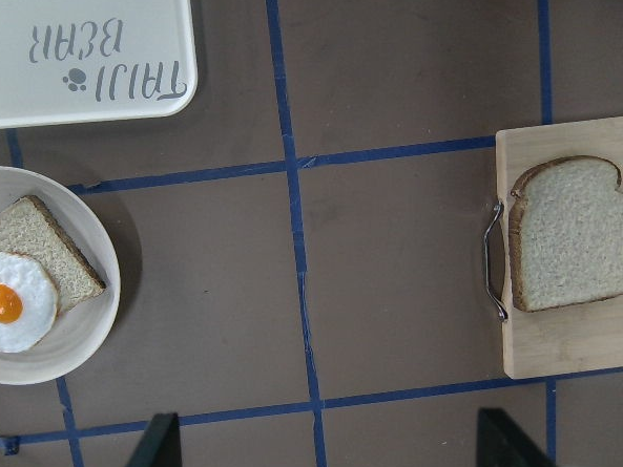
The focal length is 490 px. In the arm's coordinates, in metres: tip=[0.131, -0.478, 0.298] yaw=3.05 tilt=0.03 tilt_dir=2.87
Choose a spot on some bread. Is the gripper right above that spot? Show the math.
Bread: pixel (565, 214)
Spot straight below the gripper: (293, 270)
Gap right in the image ~ 0.243 m
Gap up in the image ~ 0.048 m
Image right, in the arm's axes = (cos(yaw), sin(yaw)) = (cos(3.05), sin(3.05)) = (-0.996, 0.091)
Image up, in the arm's axes = (-sin(yaw), cos(yaw)) = (-0.091, -0.996)
Move = gap right * image right + gap up * image up = 0.243 * (-0.996, 0.091) + 0.048 * (-0.091, -0.996) = (-0.246, -0.026) m
New position = tip + move = (0.131, -0.478) + (-0.246, -0.026) = (-0.115, -0.504) m
Distance to move = sqrt((-0.246)**2 + (-0.026)**2) = 0.247 m
Lined up (within 0.02 m)? 0.247 >= 0.02, so no
